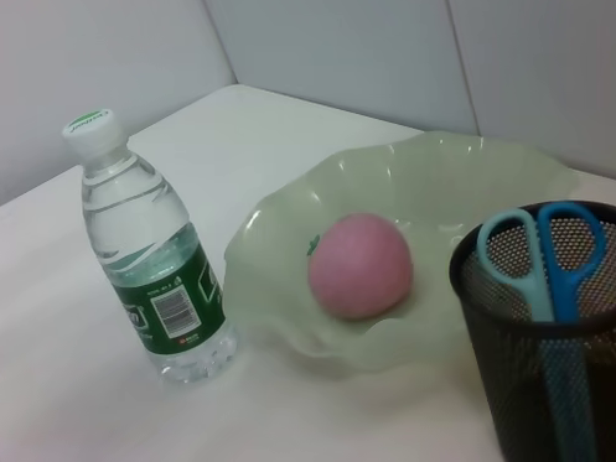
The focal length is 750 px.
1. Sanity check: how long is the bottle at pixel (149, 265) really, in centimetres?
It measures roughly 18.1 centimetres.
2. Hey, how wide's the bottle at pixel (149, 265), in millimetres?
Somewhere near 58 millimetres.
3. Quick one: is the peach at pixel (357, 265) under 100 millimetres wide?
yes
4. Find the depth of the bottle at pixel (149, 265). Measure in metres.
Its depth is about 0.434 metres.
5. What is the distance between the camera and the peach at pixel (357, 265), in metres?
About 0.445 metres.
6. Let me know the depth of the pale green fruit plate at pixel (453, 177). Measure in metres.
I'd estimate 0.522 metres.
